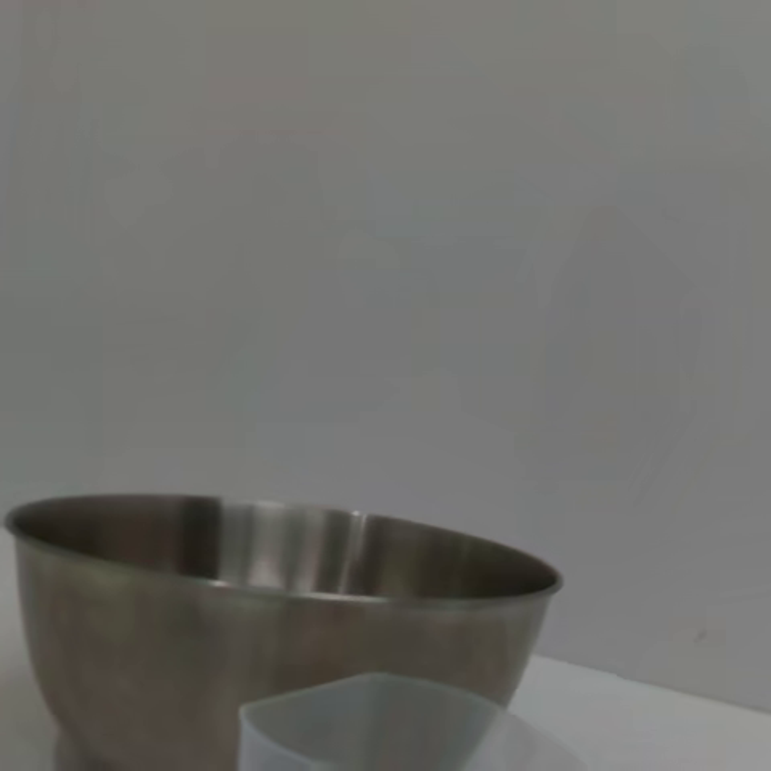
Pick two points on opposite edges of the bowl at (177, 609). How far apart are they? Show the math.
Physical span ~ 18.8 cm
Edge pixels: (26, 632), (537, 632)
Span in the image = 537 - 26 = 511 px
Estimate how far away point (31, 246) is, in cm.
77.6
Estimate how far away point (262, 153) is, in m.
0.69
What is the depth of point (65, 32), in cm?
74.6
